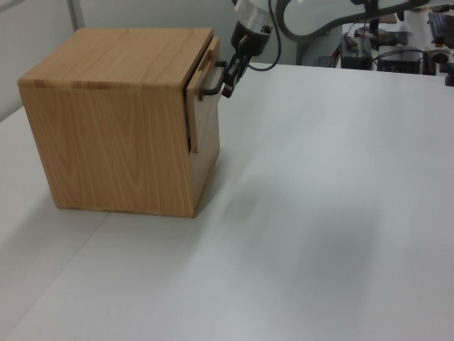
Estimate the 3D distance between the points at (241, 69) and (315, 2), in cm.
27.0
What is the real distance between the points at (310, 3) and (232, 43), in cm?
23.4
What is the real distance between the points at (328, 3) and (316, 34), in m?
0.056
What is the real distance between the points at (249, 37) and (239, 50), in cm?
3.4
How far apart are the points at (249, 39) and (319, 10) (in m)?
0.200
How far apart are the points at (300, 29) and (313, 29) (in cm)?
2.1
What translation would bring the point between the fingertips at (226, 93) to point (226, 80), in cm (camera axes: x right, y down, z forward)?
-0.2, -1.8, -5.6
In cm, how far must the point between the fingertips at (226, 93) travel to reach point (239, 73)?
7.2
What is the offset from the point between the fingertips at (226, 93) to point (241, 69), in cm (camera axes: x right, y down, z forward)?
3.1, -3.7, -7.2
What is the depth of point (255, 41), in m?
1.029
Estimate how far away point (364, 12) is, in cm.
84.5
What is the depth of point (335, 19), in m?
0.862
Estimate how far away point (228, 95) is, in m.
1.159
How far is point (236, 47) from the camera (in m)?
1.050
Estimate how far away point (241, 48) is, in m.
1.044
